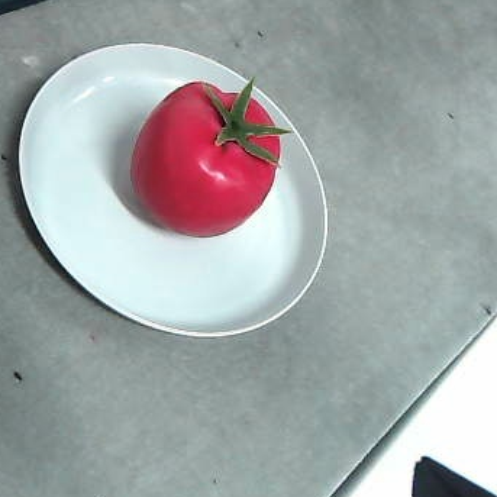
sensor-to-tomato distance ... 33.1 centimetres.
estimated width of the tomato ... 7.5 centimetres.
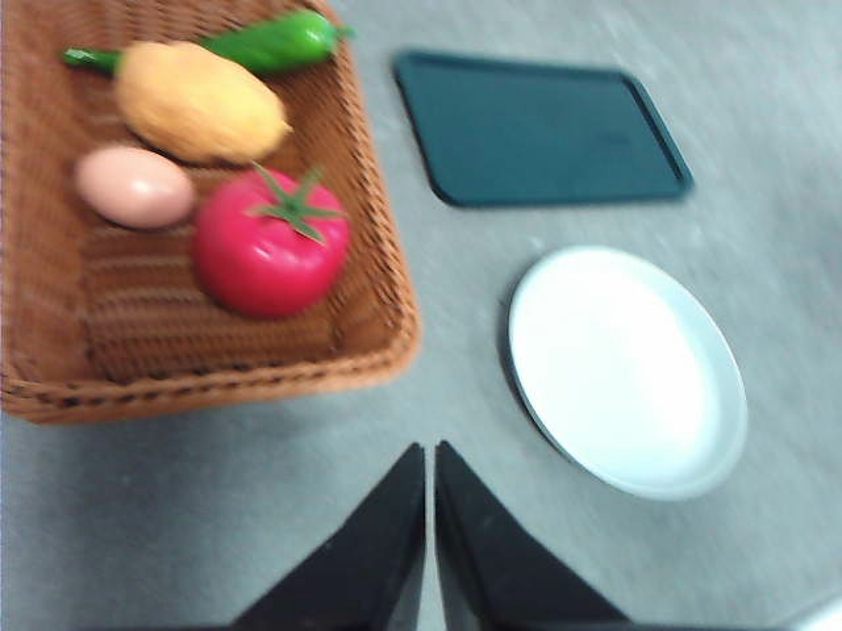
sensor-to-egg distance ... 32.2 centimetres.
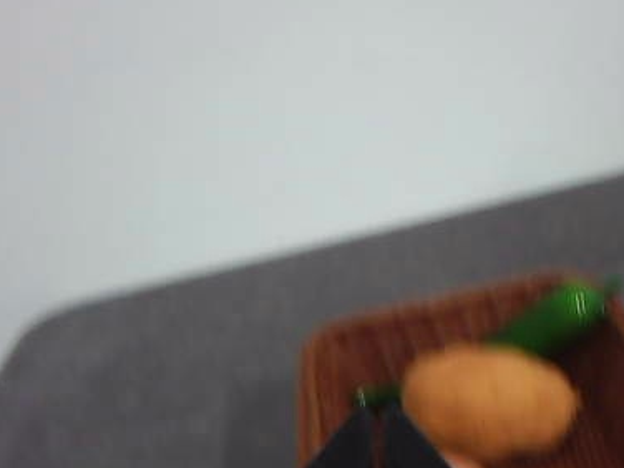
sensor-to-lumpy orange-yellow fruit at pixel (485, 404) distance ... 39.2 centimetres.
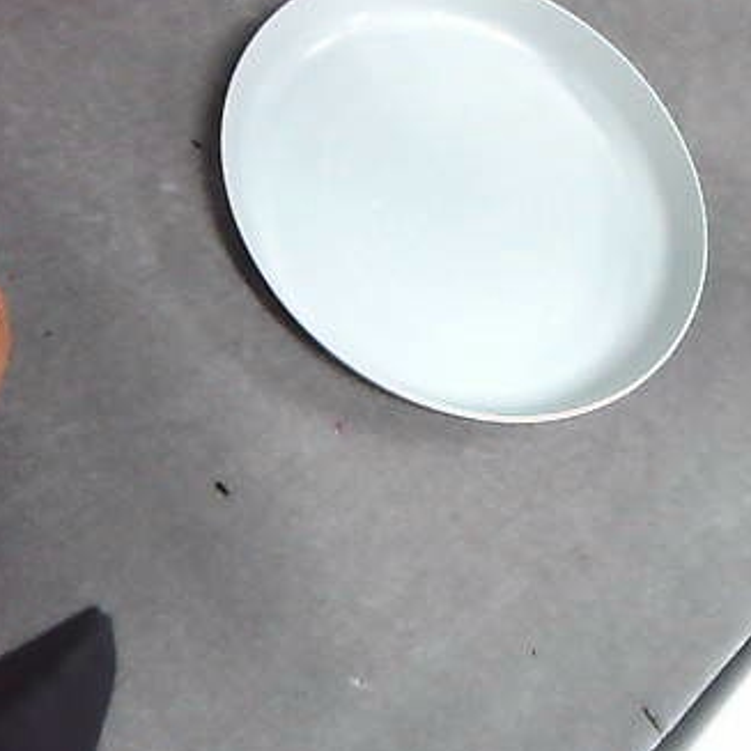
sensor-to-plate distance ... 39.2 centimetres.
